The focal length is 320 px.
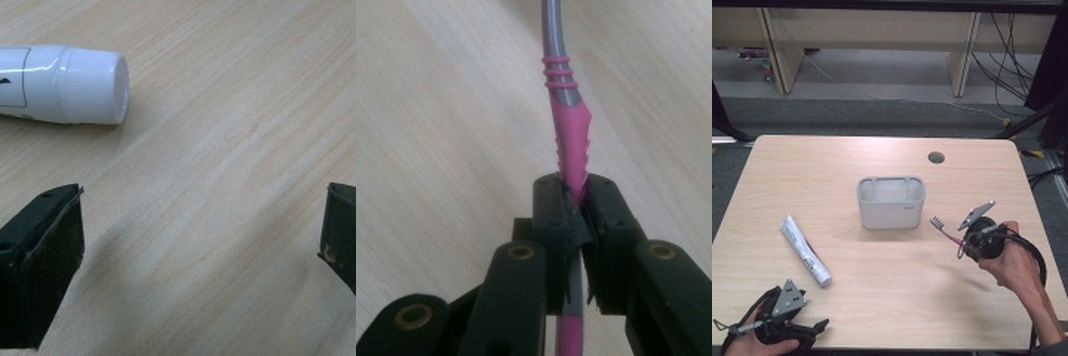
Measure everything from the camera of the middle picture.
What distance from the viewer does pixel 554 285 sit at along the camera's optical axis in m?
0.077

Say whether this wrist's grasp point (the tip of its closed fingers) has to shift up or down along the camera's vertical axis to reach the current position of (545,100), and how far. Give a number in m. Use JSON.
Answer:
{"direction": "up", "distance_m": 0.053}

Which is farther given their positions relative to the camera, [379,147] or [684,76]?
[684,76]

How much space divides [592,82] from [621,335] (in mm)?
143

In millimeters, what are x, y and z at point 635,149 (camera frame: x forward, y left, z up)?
(187, -59, 17)

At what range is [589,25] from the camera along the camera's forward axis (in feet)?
0.619

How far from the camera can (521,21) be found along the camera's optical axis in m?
0.184

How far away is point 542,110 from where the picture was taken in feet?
0.595

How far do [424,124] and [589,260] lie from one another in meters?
0.124

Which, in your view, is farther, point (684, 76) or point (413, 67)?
point (684, 76)

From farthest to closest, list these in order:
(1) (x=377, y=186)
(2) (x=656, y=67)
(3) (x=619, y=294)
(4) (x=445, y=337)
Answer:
(2) (x=656, y=67) → (1) (x=377, y=186) → (3) (x=619, y=294) → (4) (x=445, y=337)

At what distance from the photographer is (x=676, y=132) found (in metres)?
0.190

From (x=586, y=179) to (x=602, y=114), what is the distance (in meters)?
0.093

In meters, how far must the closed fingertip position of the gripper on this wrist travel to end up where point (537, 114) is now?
0.082

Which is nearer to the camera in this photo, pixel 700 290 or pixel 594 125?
pixel 700 290

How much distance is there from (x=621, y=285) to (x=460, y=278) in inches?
4.38

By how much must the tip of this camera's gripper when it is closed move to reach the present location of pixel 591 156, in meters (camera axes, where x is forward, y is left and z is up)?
(0.071, -0.021, 0.021)

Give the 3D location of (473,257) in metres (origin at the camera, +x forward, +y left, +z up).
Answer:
(0.170, 0.032, -0.042)

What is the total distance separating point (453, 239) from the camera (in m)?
0.170

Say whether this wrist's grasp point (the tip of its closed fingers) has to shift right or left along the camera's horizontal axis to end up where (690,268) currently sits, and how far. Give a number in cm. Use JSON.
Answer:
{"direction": "right", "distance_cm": 2.1}

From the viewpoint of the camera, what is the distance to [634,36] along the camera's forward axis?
0.192m

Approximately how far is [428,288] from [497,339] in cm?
13.0

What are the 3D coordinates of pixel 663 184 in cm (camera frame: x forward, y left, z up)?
(18.6, -7.6, -0.4)

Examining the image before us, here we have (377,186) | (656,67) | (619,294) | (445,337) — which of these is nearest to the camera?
(445,337)

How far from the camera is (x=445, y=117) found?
0.174 meters

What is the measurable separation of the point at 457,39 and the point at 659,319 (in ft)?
0.560

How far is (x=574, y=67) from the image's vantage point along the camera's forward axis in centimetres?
18.6
